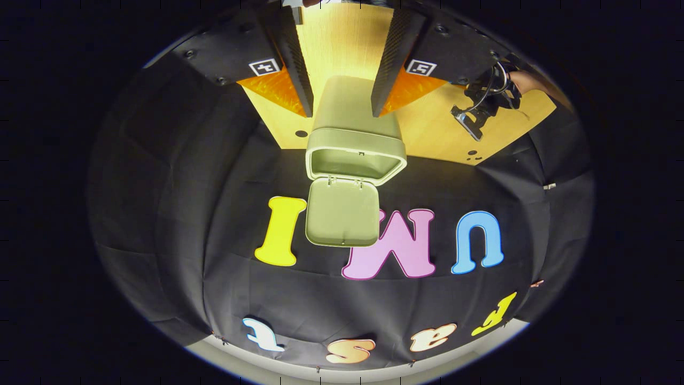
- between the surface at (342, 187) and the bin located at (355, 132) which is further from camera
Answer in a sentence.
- Given the surface at (342, 187) and the bin located at (355, 132), the farther one from the lens is the surface at (342, 187).
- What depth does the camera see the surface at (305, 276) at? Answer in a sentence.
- The scene depth at the surface at (305, 276) is 0.505 m.
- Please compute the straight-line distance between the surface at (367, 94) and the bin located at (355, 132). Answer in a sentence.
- The distance from the surface at (367, 94) to the bin located at (355, 132) is 0.143 m.
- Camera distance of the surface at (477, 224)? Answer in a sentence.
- The distance between the camera and the surface at (477, 224) comes out to 0.550 m.
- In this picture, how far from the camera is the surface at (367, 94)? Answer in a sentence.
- The range from the camera to the surface at (367, 94) is 0.339 m.
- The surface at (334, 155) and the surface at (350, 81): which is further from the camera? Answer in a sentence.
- Of the surface at (334, 155) and the surface at (350, 81), the camera is farther from the surface at (334, 155).
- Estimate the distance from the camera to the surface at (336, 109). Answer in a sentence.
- The photo places the surface at (336, 109) at a depth of 0.308 m.
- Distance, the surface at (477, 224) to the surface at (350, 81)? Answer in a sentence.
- The distance of the surface at (477, 224) from the surface at (350, 81) is about 0.772 m.
